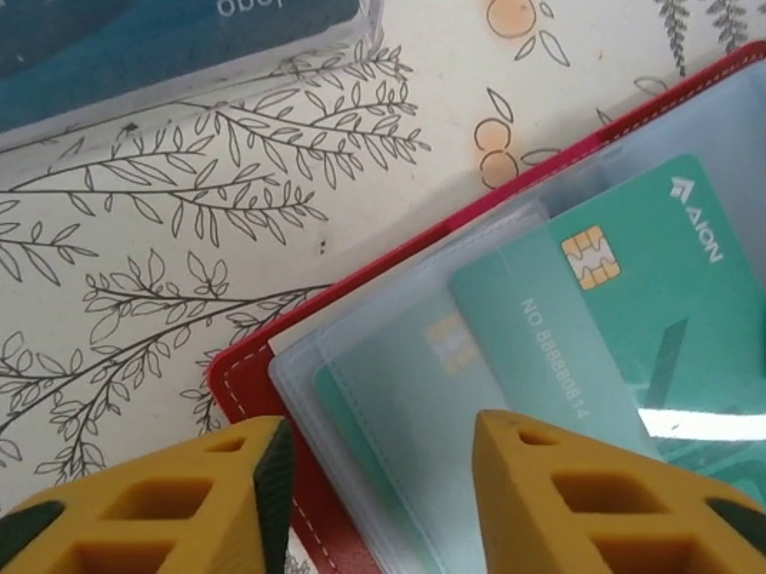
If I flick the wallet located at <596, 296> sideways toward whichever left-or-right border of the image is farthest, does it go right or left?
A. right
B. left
B. left
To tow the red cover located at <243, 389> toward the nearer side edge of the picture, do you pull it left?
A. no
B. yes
B. yes
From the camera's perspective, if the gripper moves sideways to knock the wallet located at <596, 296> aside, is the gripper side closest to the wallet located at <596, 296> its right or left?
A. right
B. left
A. right
